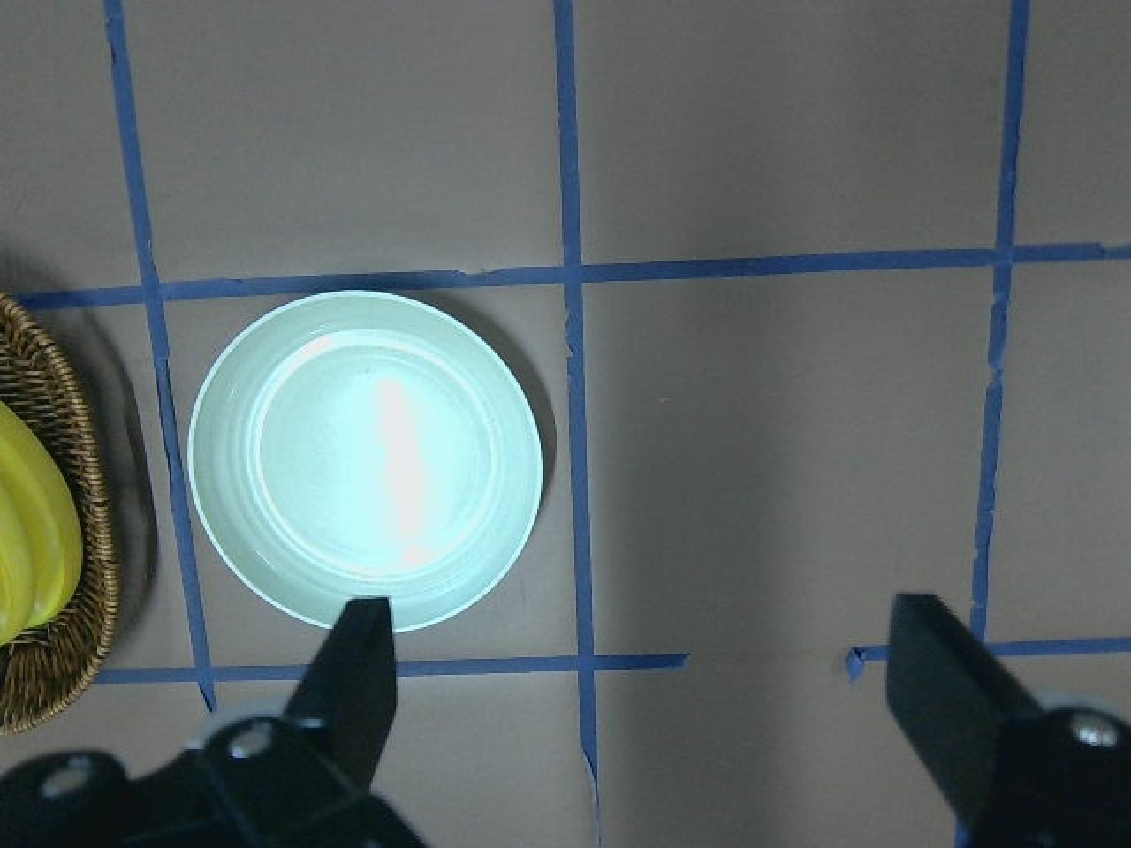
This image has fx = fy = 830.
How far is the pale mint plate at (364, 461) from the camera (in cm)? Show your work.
Physical size ≈ 20.0 cm
Opposite edges: (185, 449), (543, 473)
Size in the image = √((543 - 185)² + (473 - 449)²) = 359 px
Depth = focal length · physical size / size in the image = 830 · 20.0 / 359 = 46.2 cm
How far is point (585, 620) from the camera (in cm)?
50.4
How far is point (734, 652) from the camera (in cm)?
50.7
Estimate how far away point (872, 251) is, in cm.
45.8
